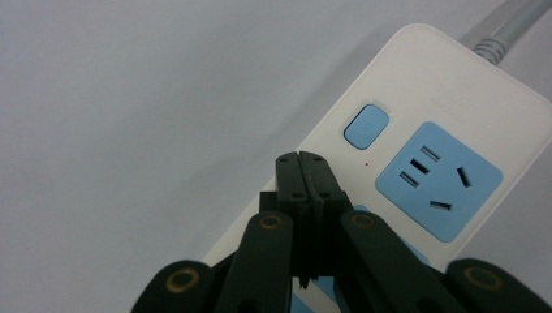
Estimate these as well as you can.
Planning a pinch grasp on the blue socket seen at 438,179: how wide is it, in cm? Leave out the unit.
3.4

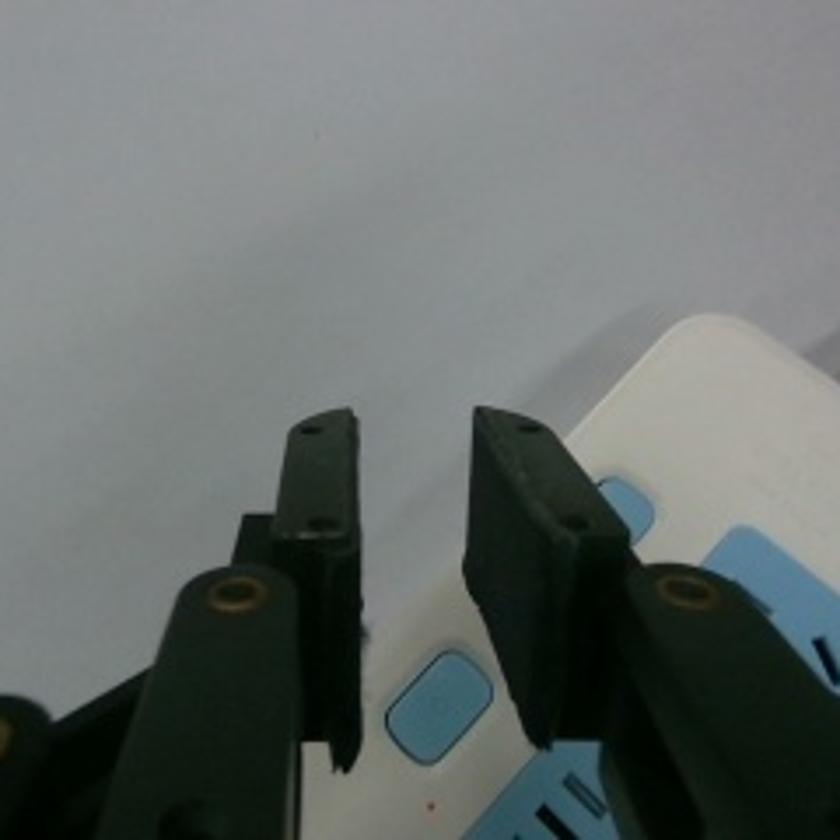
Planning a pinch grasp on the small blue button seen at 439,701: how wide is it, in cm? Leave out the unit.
1.2

